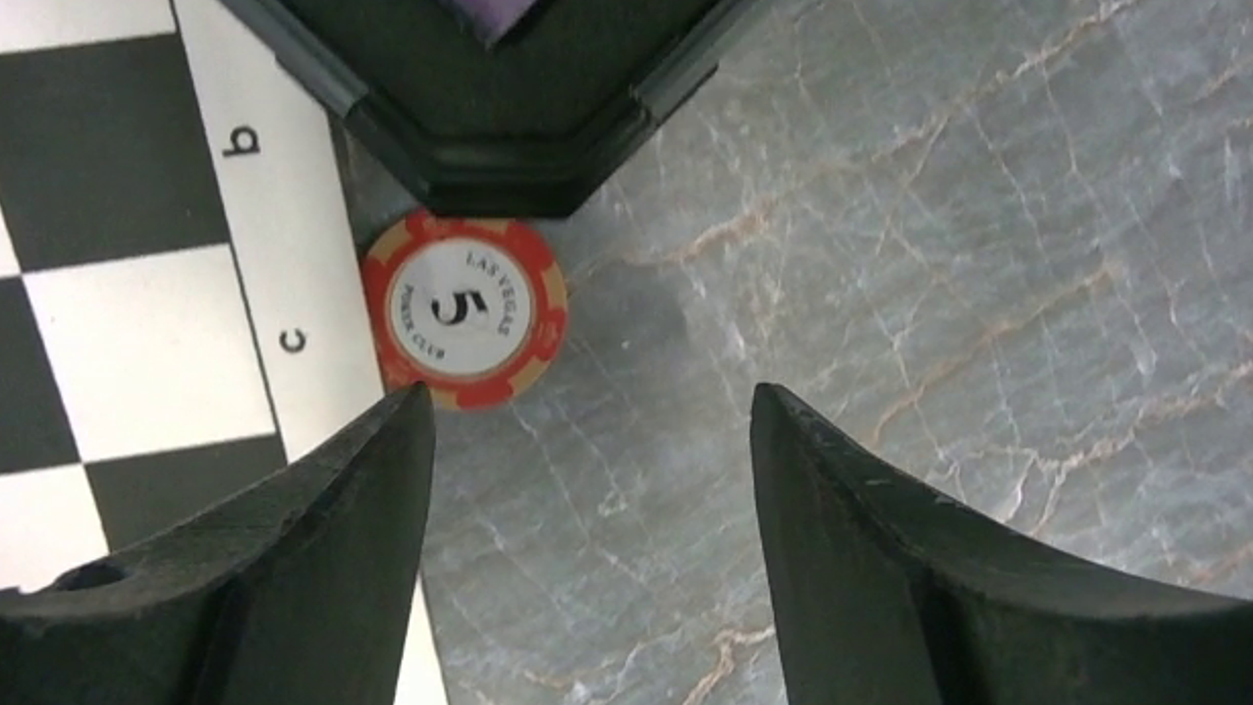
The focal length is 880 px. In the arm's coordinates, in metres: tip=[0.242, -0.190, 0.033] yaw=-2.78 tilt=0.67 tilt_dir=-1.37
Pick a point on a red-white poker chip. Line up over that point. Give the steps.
Red-white poker chip: at (465, 308)
Spot straight below the gripper: (576, 365)
Offset right in the picture ≈ -0.021 m
Offset up in the picture ≈ 0.013 m
Picture right, in the arm's axes = (cos(yaw), sin(yaw)) = (cos(-2.78), sin(-2.78)) = (-0.935, -0.354)
Picture up, in the arm's axes = (-sin(yaw), cos(yaw)) = (0.354, -0.935)
Move = offset right * picture right + offset up * picture up = -0.021 * (-0.935, -0.354) + 0.013 * (0.354, -0.935) = (0.024, -0.005) m
Target = tip + move = (0.242, -0.190) + (0.024, -0.005) = (0.266, -0.195) m
Distance to move = sqrt(0.024^2 + (-0.005)^2) = 0.025 m
Lined up already (within 0.02 m)? 0.025 >= 0.02, so no
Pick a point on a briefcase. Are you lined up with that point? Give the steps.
Briefcase: at (510, 143)
Spot straight below the gripper: (576, 365)
Offset right in the picture ≈ -0.012 m
Offset up in the picture ≈ 0.046 m
Picture right, in the arm's axes = (cos(yaw), sin(yaw)) = (cos(-2.78), sin(-2.78)) = (-0.935, -0.354)
Picture up, in the arm's axes = (-sin(yaw), cos(yaw)) = (0.354, -0.935)
Move = offset right * picture right + offset up * picture up = -0.012 * (-0.935, -0.354) + 0.046 * (0.354, -0.935) = (0.028, -0.039) m
Target = tip + move = (0.242, -0.190) + (0.028, -0.039) = (0.270, -0.229) m
Distance to move = sqrt(0.028^2 + (-0.039)^2) = 0.048 m
Lined up (within 0.02 m)? 0.048 >= 0.02, so no
